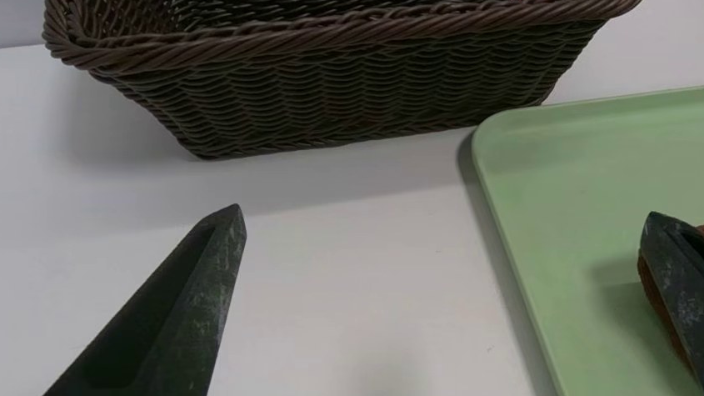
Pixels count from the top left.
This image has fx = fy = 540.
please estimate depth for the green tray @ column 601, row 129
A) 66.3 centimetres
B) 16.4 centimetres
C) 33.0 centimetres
C)
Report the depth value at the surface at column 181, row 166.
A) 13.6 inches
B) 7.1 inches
A)
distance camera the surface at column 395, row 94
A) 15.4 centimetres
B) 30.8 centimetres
B)
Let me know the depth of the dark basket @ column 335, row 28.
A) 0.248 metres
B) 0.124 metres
A)
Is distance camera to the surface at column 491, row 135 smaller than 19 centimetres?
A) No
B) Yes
A)
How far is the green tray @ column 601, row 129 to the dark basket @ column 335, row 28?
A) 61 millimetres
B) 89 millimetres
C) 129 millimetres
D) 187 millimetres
D)
